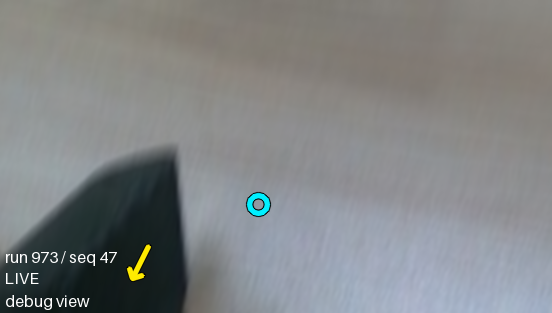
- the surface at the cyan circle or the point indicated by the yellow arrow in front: the point indicated by the yellow arrow
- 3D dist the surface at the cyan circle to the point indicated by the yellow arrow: 1.6in
